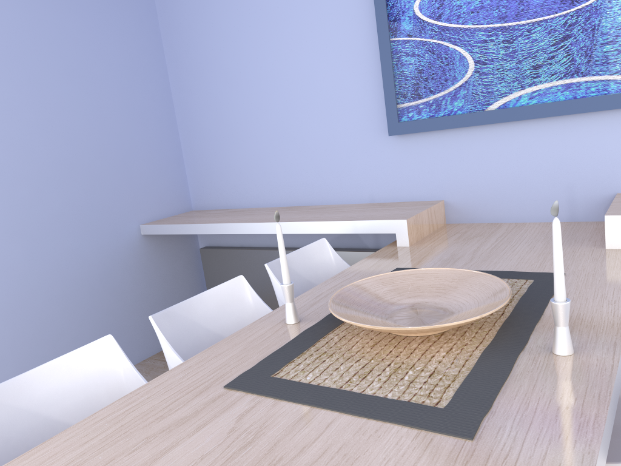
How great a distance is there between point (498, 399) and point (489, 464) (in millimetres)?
208

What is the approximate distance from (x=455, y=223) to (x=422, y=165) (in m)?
0.34

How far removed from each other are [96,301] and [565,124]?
2639mm

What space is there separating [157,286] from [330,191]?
132 centimetres

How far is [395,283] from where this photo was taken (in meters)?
1.69

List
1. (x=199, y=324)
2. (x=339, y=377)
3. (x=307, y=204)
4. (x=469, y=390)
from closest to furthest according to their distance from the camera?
(x=469, y=390) → (x=339, y=377) → (x=199, y=324) → (x=307, y=204)

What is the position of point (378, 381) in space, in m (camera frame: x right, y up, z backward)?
(0.15, -0.33, -1.19)

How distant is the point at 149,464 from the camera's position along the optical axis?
3.29ft

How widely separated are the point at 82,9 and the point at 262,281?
191 cm

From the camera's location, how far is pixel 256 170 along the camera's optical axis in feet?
11.0

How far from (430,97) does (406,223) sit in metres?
0.66

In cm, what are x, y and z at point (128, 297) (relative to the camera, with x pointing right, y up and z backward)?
(-112, -40, -333)

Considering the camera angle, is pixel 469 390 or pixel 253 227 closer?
pixel 469 390

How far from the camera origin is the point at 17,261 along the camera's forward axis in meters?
2.77

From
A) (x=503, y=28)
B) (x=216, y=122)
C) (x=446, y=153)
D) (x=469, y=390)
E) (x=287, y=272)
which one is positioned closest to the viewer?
(x=469, y=390)

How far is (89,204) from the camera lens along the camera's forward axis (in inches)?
122

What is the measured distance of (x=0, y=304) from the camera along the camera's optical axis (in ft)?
8.86

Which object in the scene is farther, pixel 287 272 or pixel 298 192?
pixel 298 192

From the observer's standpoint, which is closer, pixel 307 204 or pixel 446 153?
pixel 446 153

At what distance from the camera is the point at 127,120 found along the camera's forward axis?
3320 mm

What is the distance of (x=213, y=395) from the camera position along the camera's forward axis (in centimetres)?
124

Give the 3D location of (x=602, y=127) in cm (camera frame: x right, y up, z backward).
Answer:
(123, 44, -226)

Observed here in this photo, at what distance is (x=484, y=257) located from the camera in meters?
2.04
